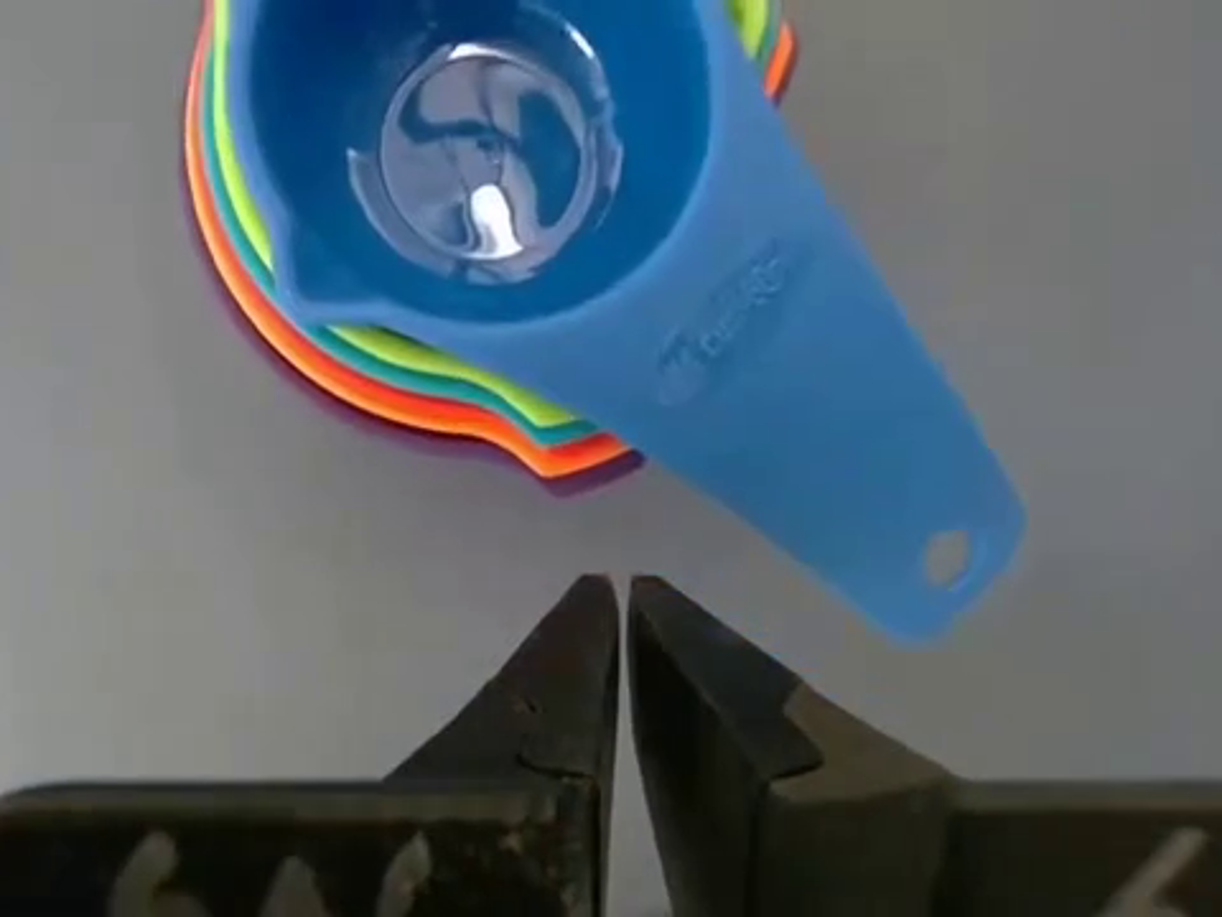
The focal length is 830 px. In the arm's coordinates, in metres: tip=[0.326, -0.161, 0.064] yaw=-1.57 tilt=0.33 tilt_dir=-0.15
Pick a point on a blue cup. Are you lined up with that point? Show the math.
Blue cup: pixel (487, 156)
Going straight down, the gripper lands at: (575, 544)
Offset right in the picture ≈ -0.018 m
Offset up in the picture ≈ 0.068 m
Picture right, in the arm's axes = (cos(yaw), sin(yaw)) = (cos(-1.57), sin(-1.57)) = (0.001, -1.000)
Picture up, in the arm's axes = (-sin(yaw), cos(yaw)) = (1.000, 0.001)
Move = offset right · picture right + offset up · picture up = -0.018 · (0.001, -1.000) + 0.068 · (1.000, 0.001) = (0.068, 0.018) m
Target = tip + move = (0.326, -0.161) + (0.068, 0.018) = (0.394, -0.143) m
Distance to move = √(0.068² + 0.018²) = 0.070 m
Lined up (within 0.02 m)? 0.070 ≥ 0.02, so no
